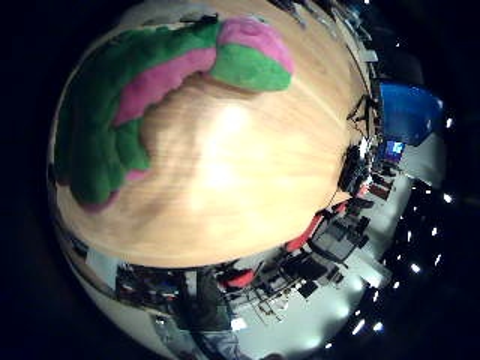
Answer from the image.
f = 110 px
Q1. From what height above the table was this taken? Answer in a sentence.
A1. The lens's height over the table is 11.2 centimeters.

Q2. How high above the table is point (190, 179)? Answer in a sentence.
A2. Point (190, 179) is 0.0 centimeters above the table.

